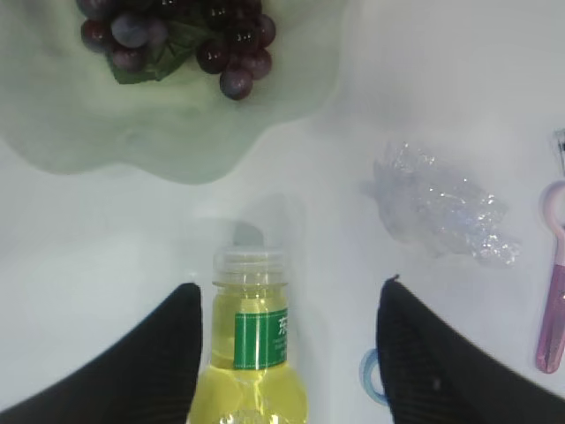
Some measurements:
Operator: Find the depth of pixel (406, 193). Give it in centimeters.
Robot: 27.1 centimeters
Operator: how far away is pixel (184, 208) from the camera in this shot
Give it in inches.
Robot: 10.1 inches
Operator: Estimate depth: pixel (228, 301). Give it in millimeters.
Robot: 212 millimeters
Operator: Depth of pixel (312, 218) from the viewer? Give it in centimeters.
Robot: 26.5 centimeters
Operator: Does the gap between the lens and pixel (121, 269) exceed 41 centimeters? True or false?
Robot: false
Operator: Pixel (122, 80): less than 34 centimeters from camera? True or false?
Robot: true
